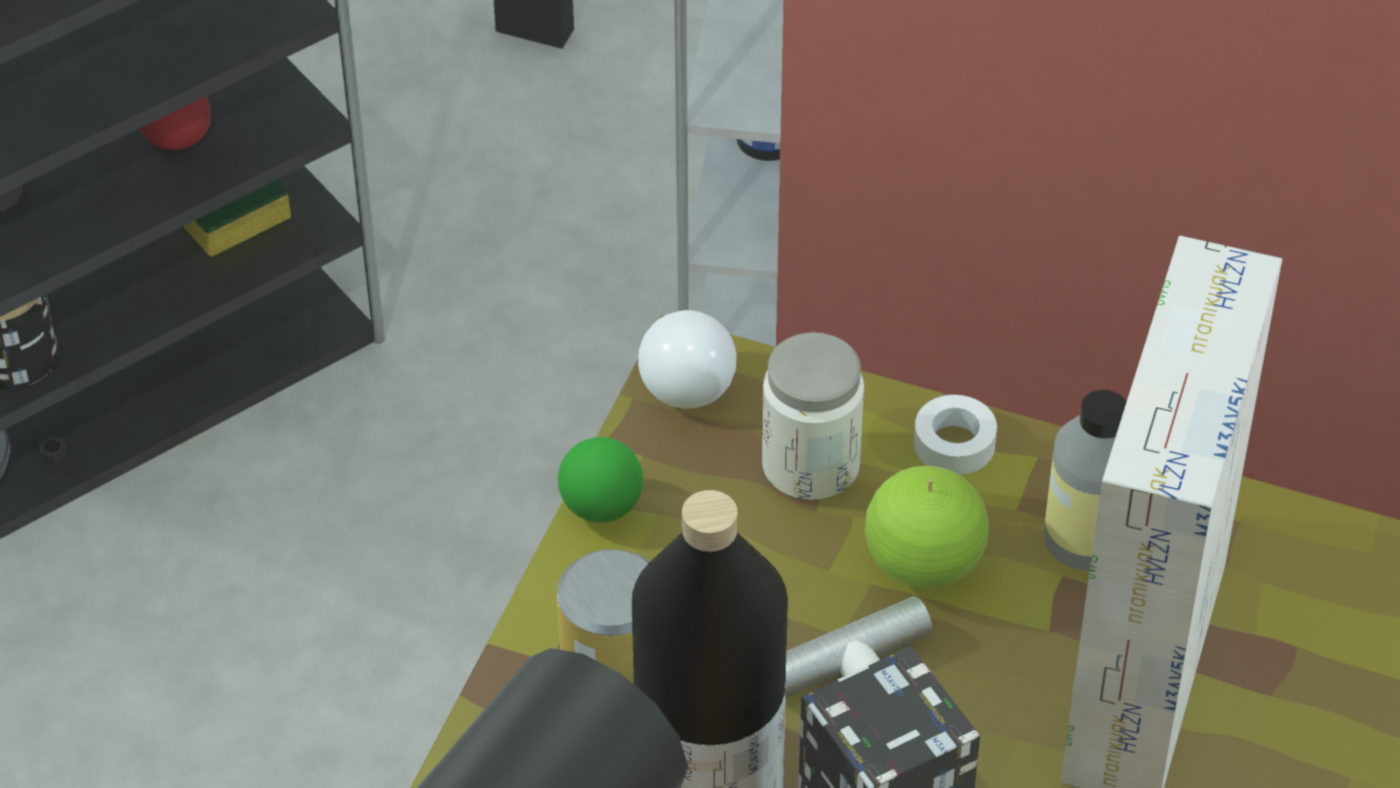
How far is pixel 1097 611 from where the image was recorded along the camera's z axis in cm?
191.3

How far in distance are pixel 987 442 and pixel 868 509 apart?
0.119 metres

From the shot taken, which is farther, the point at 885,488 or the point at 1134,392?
the point at 885,488

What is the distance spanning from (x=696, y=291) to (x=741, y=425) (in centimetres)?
134.7

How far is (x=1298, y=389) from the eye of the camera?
2541 millimetres

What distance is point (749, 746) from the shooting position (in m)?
1.888

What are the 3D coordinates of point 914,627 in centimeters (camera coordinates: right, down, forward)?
(13.7, 14.9, 210.2)

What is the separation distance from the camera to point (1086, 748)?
2.013 meters

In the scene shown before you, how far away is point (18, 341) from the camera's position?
3.216m

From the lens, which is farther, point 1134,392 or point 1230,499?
point 1230,499

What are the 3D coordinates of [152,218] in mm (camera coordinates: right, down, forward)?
(-535, -171, 3217)

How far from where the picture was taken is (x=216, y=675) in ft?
10.629

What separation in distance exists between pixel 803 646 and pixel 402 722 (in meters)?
1.180

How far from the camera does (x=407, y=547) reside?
334.7 centimetres

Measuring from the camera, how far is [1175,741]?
6.738 feet

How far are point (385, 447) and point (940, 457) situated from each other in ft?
4.347

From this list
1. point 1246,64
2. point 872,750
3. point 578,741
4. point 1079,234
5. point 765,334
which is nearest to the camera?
point 578,741

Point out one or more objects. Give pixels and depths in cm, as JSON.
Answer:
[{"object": "jar", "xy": [812, 416], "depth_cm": 213.4}]
